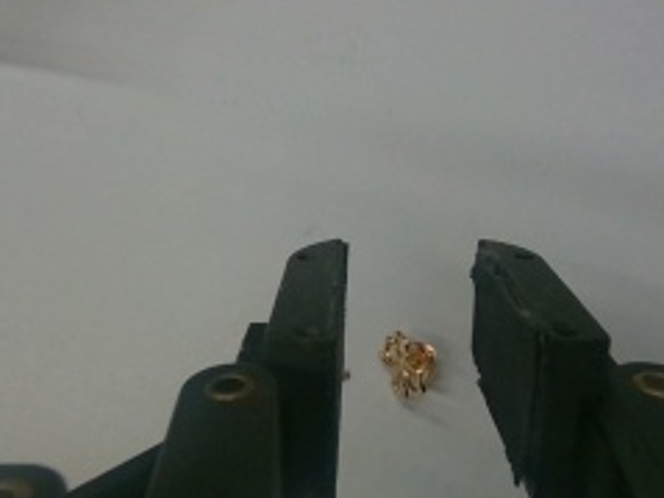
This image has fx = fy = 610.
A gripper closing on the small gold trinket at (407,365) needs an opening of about 1.3 centimetres.
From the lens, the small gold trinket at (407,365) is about 16.2 centimetres away.
